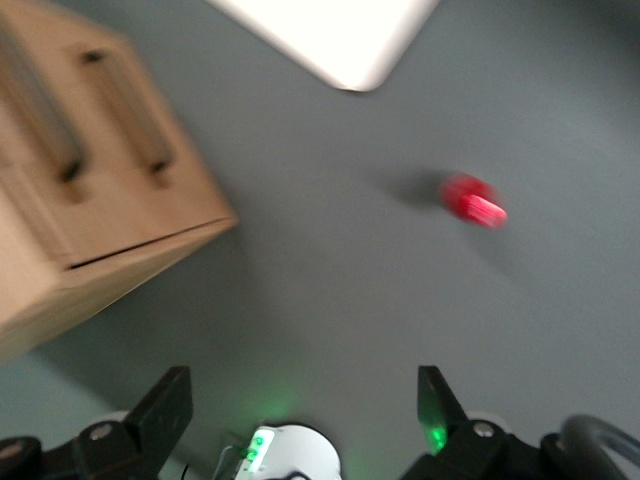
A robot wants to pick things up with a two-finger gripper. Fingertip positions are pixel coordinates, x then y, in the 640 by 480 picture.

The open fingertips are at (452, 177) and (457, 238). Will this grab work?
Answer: No

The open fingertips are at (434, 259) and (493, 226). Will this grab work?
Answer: No

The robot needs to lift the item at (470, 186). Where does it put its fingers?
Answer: [[447, 221], [509, 190]]

